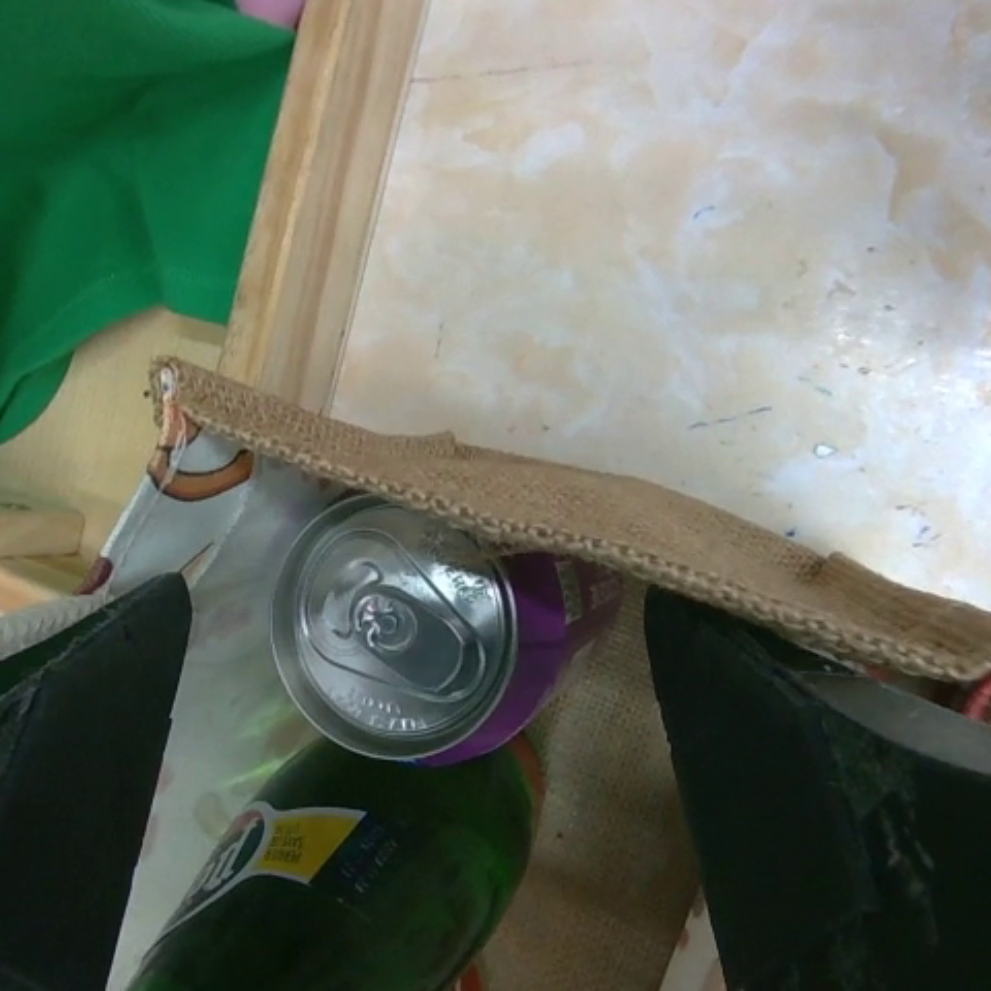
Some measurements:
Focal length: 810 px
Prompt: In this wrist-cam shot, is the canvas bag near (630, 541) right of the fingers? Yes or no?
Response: Yes

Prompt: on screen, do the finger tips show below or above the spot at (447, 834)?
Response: Above

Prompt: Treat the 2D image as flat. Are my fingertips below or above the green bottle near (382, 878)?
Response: Above

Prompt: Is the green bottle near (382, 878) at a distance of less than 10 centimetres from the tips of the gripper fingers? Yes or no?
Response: Yes

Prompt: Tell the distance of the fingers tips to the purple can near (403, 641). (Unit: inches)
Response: 0.6 inches

